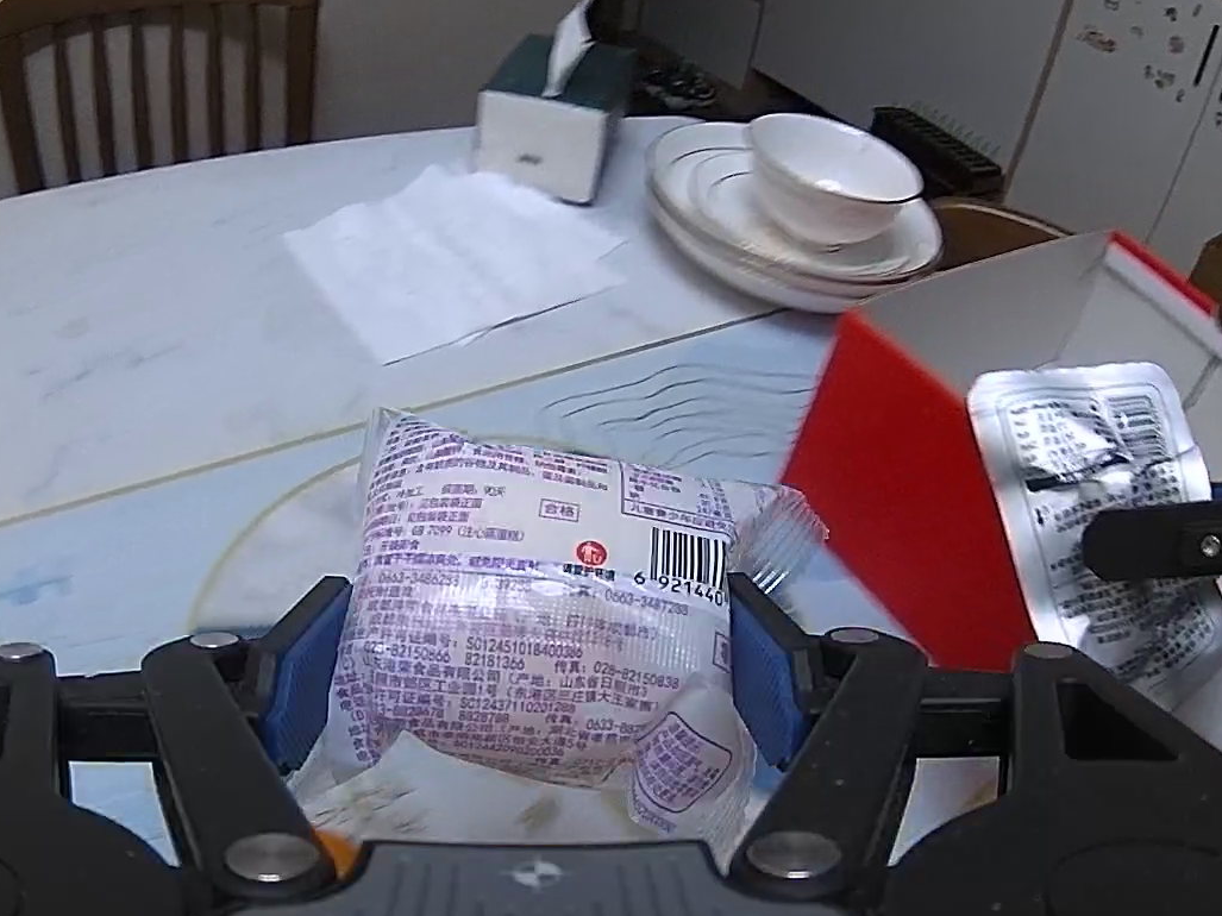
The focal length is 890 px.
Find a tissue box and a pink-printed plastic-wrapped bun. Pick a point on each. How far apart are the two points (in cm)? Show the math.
Tissue box: at (533, 138), depth ≈ 57.4 cm
Pink-printed plastic-wrapped bun: at (540, 600), depth ≈ 12.6 cm
Gap across the image ≈ 19.1 cm
Depth gap = 57.4 - 12.6 = 44.8 cm
Total distance = sqrt(gap across the image^2 + depth gap^2) = sqrt(19.1^2 + 44.8^2) = 48.7 cm
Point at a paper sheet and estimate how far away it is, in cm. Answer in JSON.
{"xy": [455, 256], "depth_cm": 52.3}
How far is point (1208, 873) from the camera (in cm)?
4.5
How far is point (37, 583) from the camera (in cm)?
31.4
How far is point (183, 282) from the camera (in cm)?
48.1
